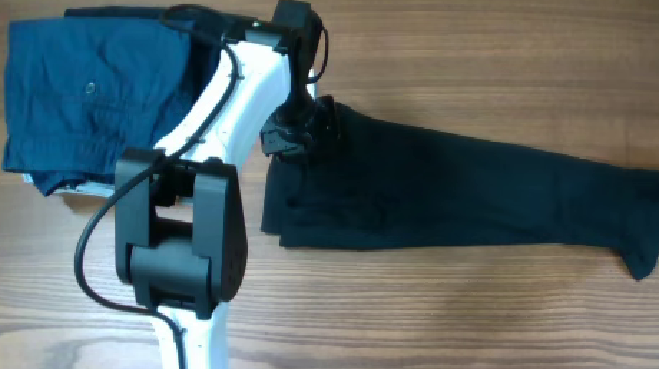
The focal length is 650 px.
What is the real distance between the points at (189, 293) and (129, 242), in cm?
6.4
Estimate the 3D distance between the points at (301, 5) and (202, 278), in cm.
36.9
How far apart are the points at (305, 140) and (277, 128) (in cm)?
4.3
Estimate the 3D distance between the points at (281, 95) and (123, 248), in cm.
22.1
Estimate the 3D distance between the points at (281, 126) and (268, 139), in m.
0.054
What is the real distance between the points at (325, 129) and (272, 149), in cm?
7.1
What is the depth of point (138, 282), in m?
0.543
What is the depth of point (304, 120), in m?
0.787
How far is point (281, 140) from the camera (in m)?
0.828
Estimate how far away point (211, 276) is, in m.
0.529
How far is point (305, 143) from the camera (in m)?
0.822
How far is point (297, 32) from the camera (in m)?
0.667
